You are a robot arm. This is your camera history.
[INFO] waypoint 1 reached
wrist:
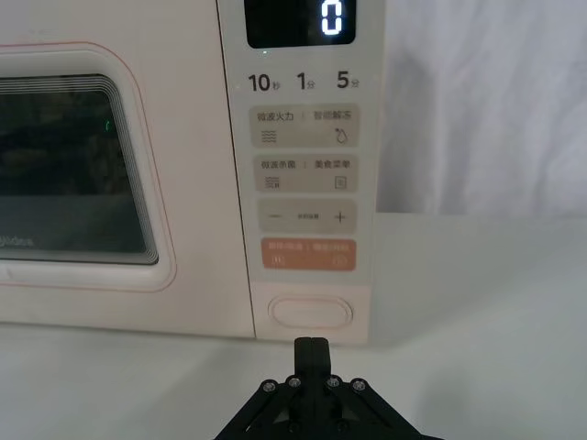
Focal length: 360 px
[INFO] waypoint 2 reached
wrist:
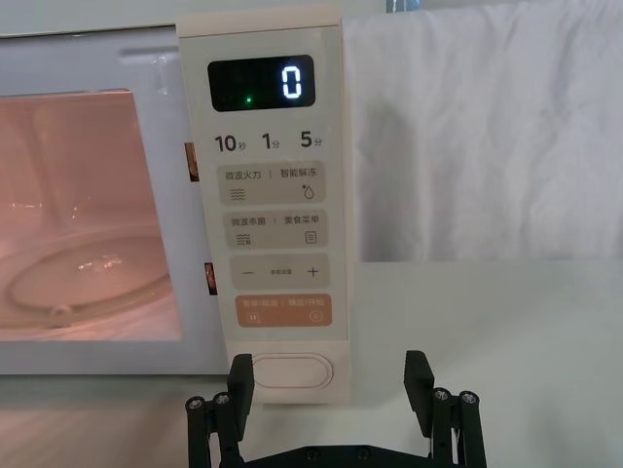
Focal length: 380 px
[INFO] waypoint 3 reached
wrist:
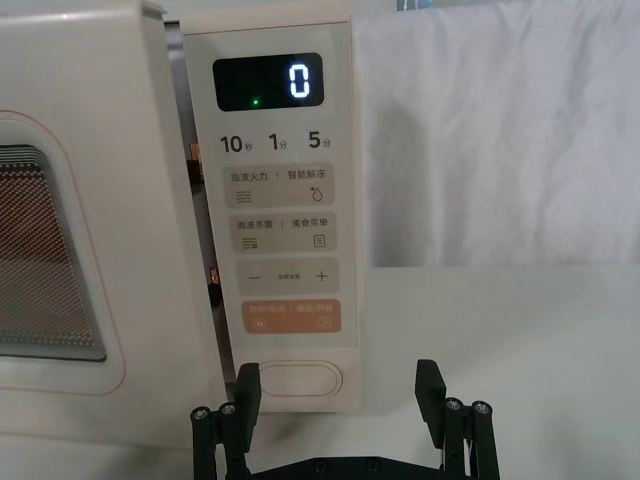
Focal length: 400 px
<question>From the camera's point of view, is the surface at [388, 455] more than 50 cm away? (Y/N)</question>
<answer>N</answer>
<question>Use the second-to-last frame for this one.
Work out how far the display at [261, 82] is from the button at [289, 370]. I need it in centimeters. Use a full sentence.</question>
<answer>The display at [261, 82] and the button at [289, 370] sit about 17.7 cm from each other.</answer>
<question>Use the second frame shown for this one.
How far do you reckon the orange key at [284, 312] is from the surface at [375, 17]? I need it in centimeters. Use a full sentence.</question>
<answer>The distance separating the orange key at [284, 312] and the surface at [375, 17] is roughly 42.1 cm.</answer>
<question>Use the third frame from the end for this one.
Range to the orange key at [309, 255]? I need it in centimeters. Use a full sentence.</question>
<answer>The orange key at [309, 255] is at a depth of 22.7 cm.</answer>
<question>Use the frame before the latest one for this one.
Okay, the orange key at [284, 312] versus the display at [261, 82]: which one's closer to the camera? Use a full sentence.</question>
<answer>Of the orange key at [284, 312] and the display at [261, 82], the shallower in depth is the display.</answer>
